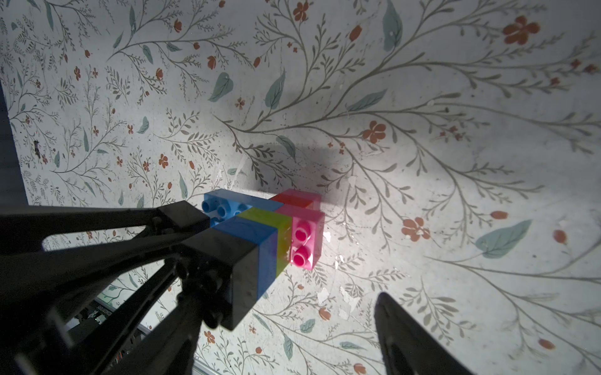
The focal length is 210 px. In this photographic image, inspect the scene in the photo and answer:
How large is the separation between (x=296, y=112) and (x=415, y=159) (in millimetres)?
100

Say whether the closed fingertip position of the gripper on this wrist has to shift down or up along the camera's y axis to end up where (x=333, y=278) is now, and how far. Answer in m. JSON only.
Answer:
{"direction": "down", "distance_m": 0.032}

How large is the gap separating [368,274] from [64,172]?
0.509 m

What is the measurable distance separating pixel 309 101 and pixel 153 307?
373 millimetres

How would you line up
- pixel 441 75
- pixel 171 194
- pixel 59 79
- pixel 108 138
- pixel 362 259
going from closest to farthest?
pixel 441 75
pixel 362 259
pixel 171 194
pixel 108 138
pixel 59 79

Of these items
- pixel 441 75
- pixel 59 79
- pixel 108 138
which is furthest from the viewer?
pixel 59 79

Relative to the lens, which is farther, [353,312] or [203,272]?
[353,312]

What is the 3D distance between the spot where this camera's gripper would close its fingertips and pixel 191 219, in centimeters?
7.8

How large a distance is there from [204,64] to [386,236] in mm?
227

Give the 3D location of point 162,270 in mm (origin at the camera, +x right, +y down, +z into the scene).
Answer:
(-74, 47, 121)

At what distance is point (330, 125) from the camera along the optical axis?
0.173 m

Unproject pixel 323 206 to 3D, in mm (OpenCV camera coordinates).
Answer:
(28, 19, 187)

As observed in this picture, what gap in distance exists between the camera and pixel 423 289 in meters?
0.166

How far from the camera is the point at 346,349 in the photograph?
0.668 feet

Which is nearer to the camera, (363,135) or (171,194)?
(363,135)

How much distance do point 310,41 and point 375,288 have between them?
200 millimetres

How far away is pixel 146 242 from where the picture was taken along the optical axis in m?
0.105

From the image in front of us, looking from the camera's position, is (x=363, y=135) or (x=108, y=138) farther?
(x=108, y=138)

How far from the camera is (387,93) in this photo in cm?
15.3

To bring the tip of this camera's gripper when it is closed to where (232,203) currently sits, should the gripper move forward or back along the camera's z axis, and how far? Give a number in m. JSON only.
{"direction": "forward", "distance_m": 0.059}

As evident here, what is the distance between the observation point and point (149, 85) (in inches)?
9.74

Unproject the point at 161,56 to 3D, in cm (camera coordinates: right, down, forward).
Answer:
(-14.4, -13.1, 23.2)

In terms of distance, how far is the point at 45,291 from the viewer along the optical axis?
0.242ft

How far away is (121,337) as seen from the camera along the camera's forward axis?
0.346 feet

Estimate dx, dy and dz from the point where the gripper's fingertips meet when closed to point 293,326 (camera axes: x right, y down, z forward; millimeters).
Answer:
(1, 92, 130)

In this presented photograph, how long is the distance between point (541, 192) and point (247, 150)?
8.51 inches

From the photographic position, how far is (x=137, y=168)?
0.930 feet
